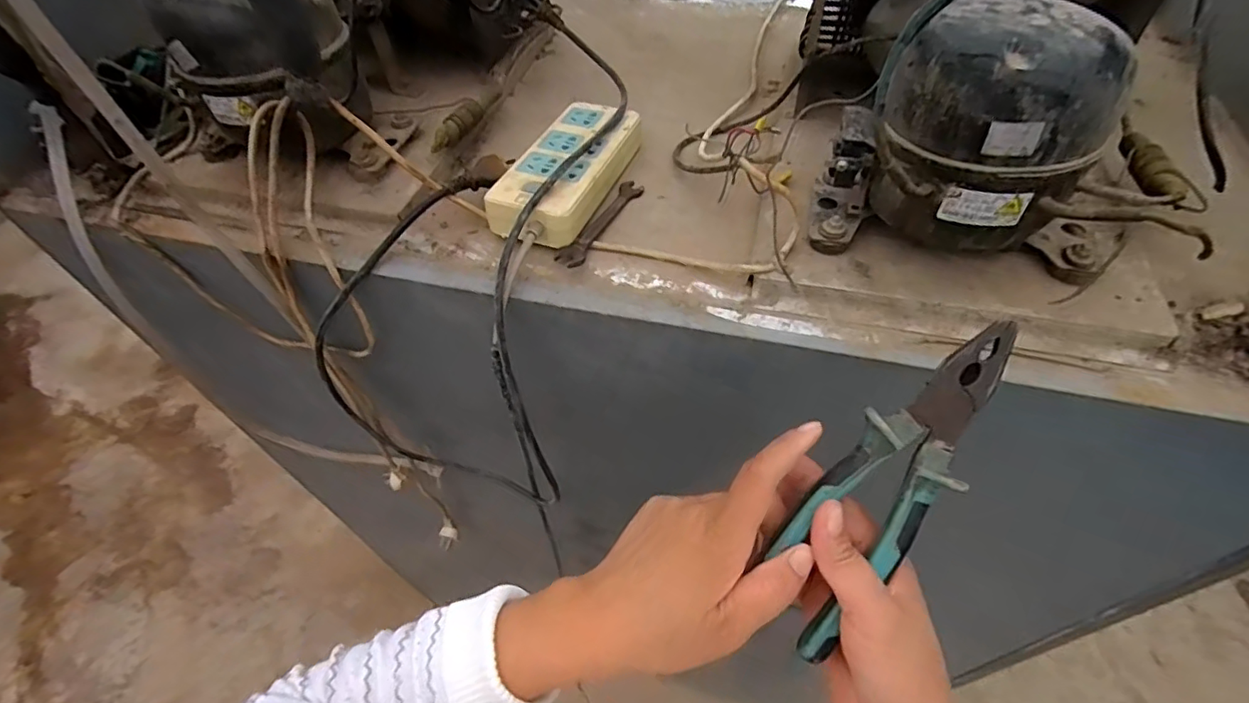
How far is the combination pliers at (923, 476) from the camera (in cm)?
30.0
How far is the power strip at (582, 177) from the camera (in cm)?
51.6
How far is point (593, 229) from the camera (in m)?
0.486
